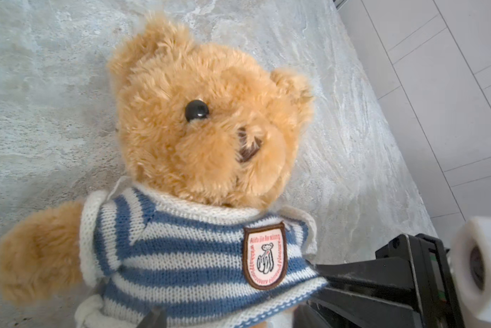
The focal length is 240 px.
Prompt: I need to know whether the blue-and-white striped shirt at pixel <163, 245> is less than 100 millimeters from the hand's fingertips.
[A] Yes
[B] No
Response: A

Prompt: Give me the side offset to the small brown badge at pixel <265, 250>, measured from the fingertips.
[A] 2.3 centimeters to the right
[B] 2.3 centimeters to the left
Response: A

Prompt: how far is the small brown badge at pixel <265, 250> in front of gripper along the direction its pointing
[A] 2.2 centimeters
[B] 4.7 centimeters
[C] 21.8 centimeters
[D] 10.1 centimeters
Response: B

